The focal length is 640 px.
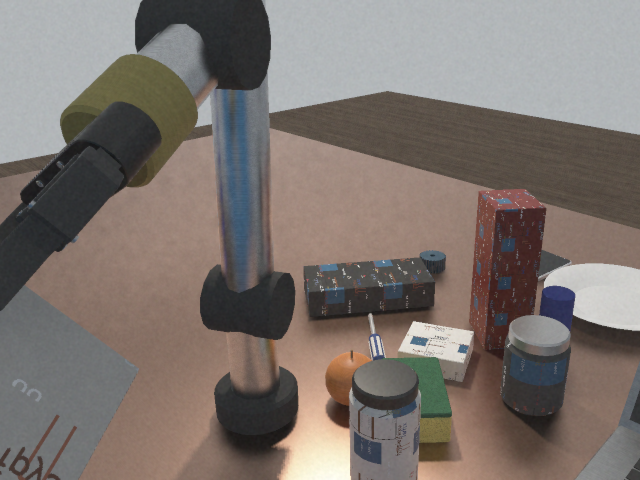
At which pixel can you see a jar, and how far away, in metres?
(535,365), 0.667 metres

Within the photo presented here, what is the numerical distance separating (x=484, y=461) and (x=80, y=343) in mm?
443

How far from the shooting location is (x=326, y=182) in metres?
1.483

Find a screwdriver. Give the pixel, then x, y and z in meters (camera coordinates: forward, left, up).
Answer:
(375,342), at (0.818, -0.072, -0.132)

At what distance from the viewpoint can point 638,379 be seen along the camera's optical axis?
656mm

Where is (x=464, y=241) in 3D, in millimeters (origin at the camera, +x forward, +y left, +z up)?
(1147, -263, -3)

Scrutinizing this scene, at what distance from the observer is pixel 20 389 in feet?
1.063

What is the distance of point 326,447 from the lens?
0.667 m

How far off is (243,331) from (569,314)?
0.409m

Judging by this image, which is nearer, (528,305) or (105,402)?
(105,402)

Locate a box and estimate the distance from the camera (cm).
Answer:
(505, 262), 77.3 cm

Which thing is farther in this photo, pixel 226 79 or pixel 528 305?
pixel 528 305

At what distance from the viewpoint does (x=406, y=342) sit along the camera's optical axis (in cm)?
79.4

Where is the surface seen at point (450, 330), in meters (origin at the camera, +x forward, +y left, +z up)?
(0.816, -0.169, -0.117)

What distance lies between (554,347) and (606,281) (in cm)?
37.2

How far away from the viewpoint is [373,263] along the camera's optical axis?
978 mm

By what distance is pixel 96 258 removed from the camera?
1126mm

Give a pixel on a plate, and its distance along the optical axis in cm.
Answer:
(612,294), 93.9 cm

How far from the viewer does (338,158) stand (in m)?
1.665

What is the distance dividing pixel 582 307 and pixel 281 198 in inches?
27.34
